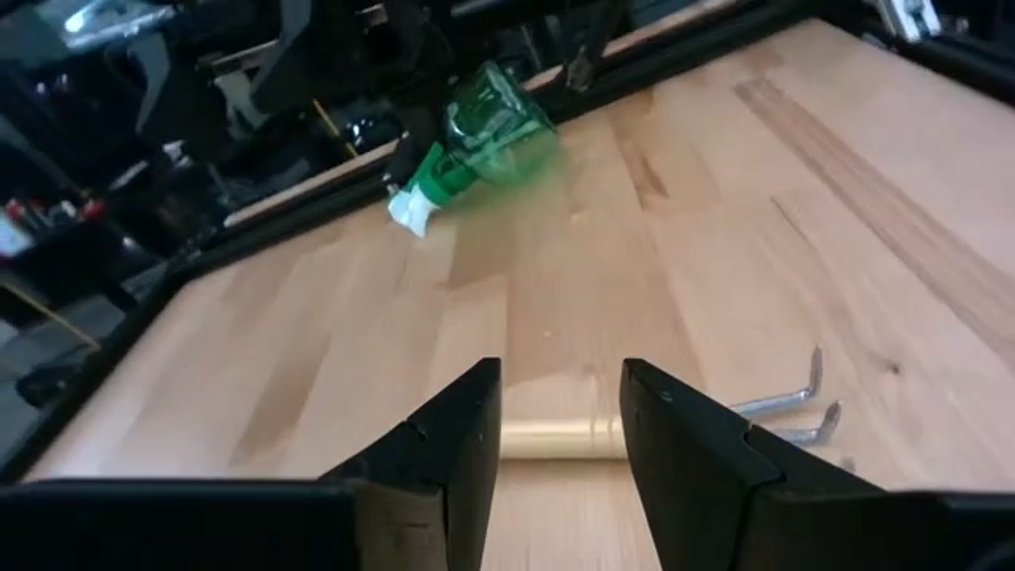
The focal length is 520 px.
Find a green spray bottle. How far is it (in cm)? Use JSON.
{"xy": [501, 141], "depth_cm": 41.2}
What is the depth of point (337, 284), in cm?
44.2
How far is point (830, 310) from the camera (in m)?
0.220
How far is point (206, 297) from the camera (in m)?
0.552
